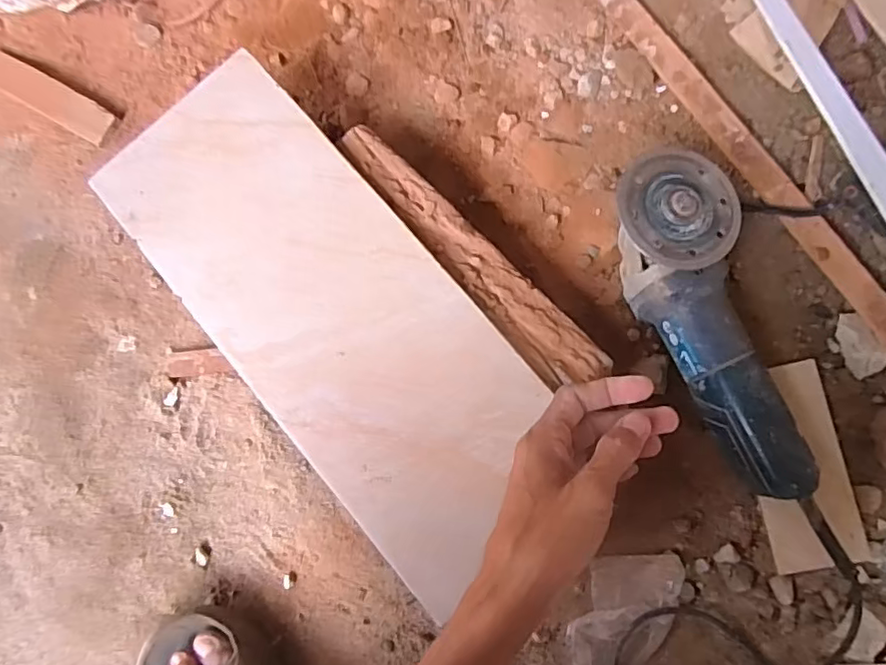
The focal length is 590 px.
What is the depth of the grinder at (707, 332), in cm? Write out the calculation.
Opposite edges: (658, 151), (758, 494)
Real size ≈ 29.6 cm
Apparent size = √((758 - 658)² + (494 - 151)²) = 357 px
Distance from the camera = focal length · real size / apparent size = 590 · 29.6 / 357 = 48.9 cm
